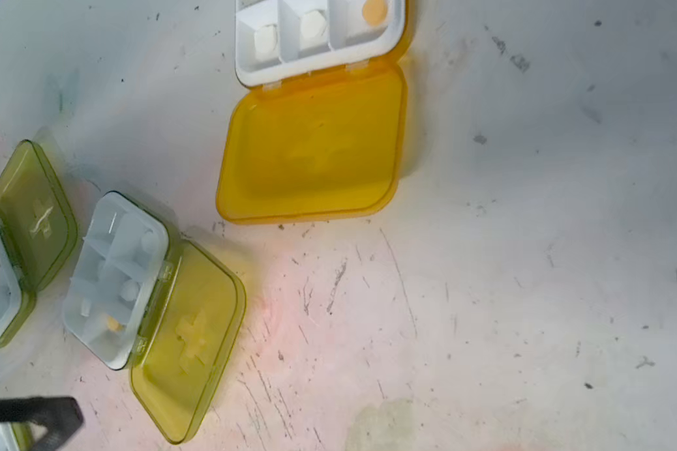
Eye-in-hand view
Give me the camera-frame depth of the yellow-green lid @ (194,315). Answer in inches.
10.4 in

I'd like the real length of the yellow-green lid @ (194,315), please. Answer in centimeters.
10.2 cm

